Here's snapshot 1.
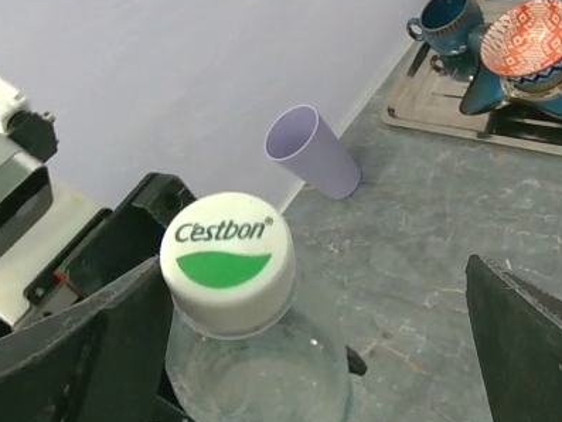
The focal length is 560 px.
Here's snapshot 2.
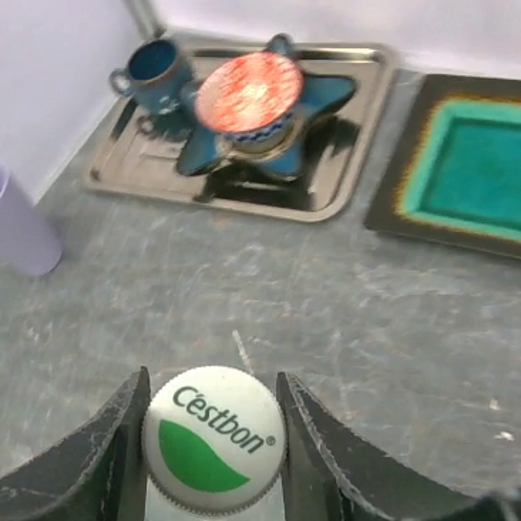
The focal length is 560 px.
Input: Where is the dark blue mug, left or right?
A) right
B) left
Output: B
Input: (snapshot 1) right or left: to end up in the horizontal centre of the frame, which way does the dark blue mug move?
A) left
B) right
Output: A
